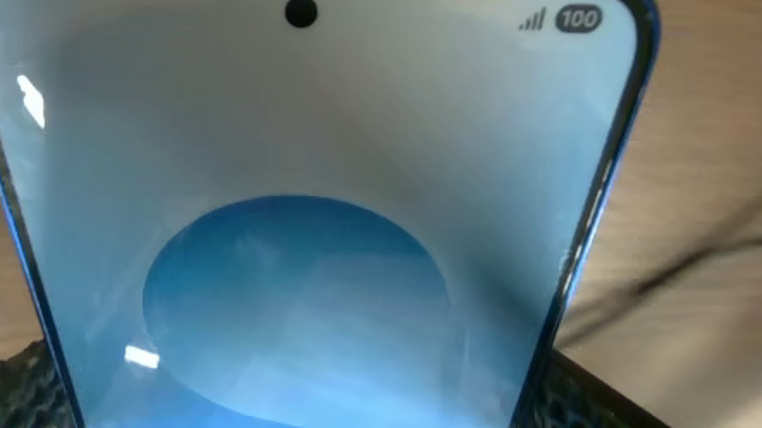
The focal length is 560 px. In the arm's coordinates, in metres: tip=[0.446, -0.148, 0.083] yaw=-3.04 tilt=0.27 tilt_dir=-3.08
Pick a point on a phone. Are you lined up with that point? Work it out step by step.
Phone: at (301, 133)
Spot straight below the gripper: (303, 373)
Error right in the picture ≈ -0.002 m
Error up in the picture ≈ 0.046 m
Picture right, in the arm's axes = (cos(yaw), sin(yaw)) = (cos(-3.04), sin(-3.04)) = (-0.995, -0.101)
Picture up, in the arm's axes = (-sin(yaw), cos(yaw)) = (0.101, -0.995)
Move = error right * picture right + error up * picture up = -0.002 * (-0.995, -0.101) + 0.046 * (0.101, -0.995) = (0.007, -0.046) m
Goal = tip + move = (0.446, -0.148) + (0.007, -0.046) = (0.453, -0.194) m
Distance to move = sqrt(0.007^2 + (-0.046)^2) = 0.047 m
Lined up (within 0.02 m)? 0.047 >= 0.02, so no
